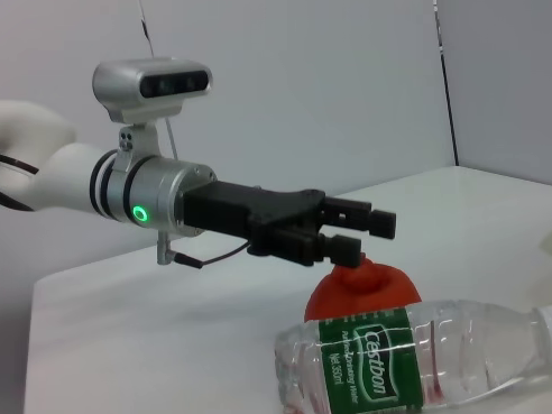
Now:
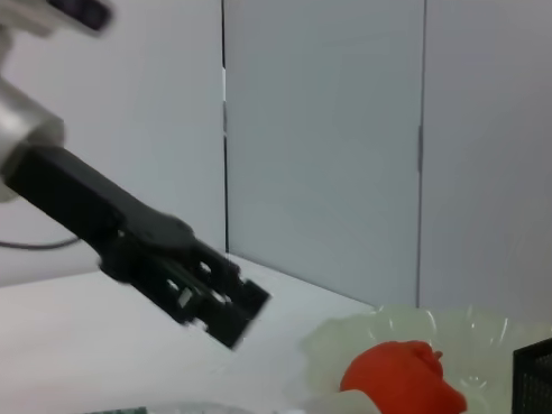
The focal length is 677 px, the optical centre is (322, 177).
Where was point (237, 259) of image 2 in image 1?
[463, 170]
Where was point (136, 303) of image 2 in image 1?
hidden
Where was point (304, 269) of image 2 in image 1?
[537, 172]
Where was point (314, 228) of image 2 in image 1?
[543, 127]
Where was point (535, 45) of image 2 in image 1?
out of view
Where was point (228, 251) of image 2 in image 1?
[453, 163]
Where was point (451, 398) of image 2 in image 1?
out of view
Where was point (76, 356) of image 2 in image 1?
hidden
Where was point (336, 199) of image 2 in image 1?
out of view
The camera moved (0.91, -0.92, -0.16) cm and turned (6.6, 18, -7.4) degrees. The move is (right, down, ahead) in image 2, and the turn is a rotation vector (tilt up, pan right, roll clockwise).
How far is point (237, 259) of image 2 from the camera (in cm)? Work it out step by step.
Match in image 1: (463, 170)
Lens distortion: small
Without the rotation = (463, 170) rotated by (-6.6, -18, 7.4) degrees = (243, 253)
Parallax in x = 243 - 237 = 6 px, too small to triangulate
Depth by eye ~ 98.4 cm
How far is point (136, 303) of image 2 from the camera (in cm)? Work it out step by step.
Match in image 1: hidden, so can't triangulate
Depth by eye ~ 78.9 cm
